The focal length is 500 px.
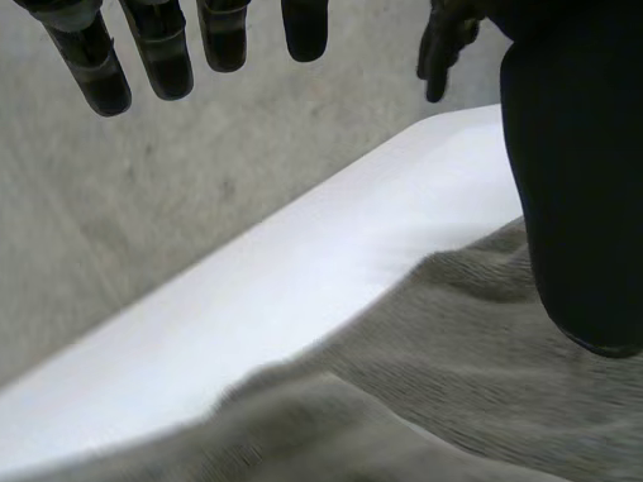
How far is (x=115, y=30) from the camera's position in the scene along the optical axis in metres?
0.619

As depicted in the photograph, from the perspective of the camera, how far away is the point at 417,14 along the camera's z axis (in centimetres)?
93.4

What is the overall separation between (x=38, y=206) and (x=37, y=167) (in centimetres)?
4.6

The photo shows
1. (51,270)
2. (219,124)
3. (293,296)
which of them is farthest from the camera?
(219,124)

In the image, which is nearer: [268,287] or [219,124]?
[268,287]

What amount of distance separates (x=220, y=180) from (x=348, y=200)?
187mm

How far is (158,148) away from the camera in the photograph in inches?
26.11

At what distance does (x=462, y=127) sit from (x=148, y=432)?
64.0cm

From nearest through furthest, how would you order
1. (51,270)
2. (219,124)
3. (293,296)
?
(293,296) < (51,270) < (219,124)

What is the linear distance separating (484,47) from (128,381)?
96.3 centimetres

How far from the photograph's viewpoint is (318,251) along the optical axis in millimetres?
579

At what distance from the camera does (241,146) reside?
73.6 centimetres

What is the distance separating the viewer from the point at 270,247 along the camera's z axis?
650 millimetres

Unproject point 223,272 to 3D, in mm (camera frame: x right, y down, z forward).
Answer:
(-125, 40, 634)

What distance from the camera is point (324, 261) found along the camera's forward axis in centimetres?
54.6

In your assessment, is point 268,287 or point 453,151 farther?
point 453,151

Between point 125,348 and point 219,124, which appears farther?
point 219,124

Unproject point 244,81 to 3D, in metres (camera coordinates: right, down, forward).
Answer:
(-0.112, -0.234, 0.732)

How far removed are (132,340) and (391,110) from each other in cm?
60.9

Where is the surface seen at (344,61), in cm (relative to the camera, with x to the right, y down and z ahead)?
(4.0, -30.4, 84.1)

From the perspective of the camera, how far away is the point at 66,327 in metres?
0.610

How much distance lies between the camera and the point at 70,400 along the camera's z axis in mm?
476

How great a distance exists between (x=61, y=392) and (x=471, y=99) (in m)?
0.917
